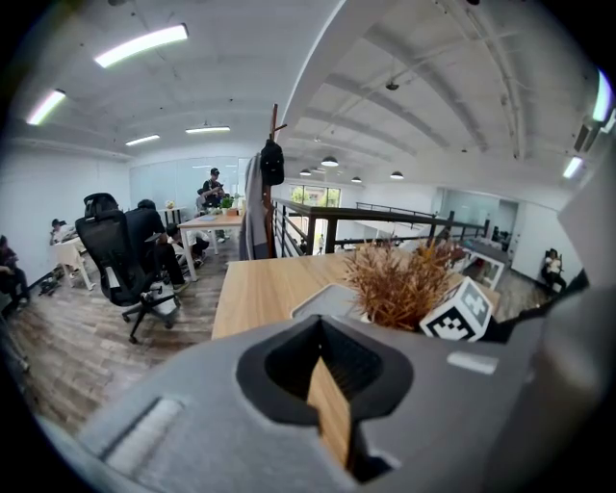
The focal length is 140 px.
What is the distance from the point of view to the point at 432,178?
4.269 m

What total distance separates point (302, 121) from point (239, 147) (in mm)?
2082

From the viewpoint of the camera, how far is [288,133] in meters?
1.996

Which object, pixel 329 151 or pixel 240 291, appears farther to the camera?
pixel 329 151

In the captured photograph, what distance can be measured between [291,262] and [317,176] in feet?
19.184

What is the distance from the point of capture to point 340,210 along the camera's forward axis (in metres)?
0.933

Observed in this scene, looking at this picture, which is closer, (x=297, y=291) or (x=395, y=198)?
(x=297, y=291)

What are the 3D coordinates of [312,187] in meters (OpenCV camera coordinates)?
(-0.072, -2.334, 5.738)

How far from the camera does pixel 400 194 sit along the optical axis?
5334 mm

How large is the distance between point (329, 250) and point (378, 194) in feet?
19.801

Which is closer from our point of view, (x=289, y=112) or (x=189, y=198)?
(x=289, y=112)

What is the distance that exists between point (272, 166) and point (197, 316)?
143.8 cm

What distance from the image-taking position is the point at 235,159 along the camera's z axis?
391.0cm

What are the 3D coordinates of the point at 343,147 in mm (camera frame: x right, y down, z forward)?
(1044, -3471, 4629)

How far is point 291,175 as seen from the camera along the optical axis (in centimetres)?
558.5

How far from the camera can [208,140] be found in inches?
126.47

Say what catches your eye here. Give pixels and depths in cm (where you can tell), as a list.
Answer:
- flower (398, 284)
- coat stand (268, 221): 97.3 cm

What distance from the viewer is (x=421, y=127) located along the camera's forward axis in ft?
9.421
